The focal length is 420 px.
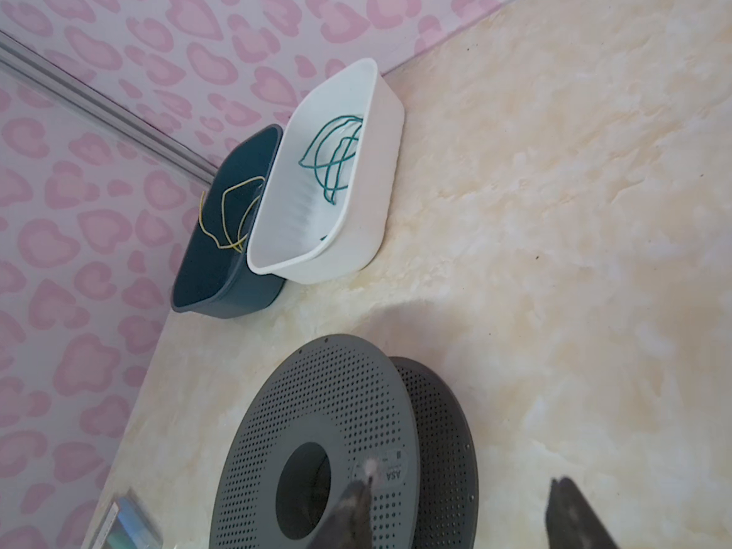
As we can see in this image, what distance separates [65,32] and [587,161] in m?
0.77

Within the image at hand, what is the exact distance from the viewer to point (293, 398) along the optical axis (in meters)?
0.34

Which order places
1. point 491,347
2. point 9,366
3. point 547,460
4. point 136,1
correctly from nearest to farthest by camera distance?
point 547,460
point 491,347
point 136,1
point 9,366

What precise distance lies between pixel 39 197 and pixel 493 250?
75.1 centimetres

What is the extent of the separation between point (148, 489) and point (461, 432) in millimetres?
467

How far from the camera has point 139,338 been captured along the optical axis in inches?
33.16

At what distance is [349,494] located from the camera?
0.297 feet

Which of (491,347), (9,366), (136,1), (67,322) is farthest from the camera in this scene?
(67,322)

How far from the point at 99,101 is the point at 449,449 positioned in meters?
0.83

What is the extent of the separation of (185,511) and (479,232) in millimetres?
430

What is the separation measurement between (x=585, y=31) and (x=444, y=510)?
0.40 metres

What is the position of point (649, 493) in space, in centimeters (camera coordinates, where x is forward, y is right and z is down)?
(20.2, 15.3, 11.1)

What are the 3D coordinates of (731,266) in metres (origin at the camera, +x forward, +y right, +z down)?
(0.206, 0.212, -0.004)

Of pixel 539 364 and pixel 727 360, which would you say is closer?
pixel 727 360

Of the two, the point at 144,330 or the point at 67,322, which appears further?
the point at 144,330

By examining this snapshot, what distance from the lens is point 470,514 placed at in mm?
268

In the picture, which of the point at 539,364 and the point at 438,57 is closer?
the point at 539,364

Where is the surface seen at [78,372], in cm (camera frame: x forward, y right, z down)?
(78.1, -43.3, 14.2)

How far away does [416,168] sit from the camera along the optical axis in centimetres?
45.6

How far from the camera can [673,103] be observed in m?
0.27

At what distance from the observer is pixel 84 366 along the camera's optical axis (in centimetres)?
78.7

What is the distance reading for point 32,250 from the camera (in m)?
0.77

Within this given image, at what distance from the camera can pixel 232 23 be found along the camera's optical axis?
0.63 meters
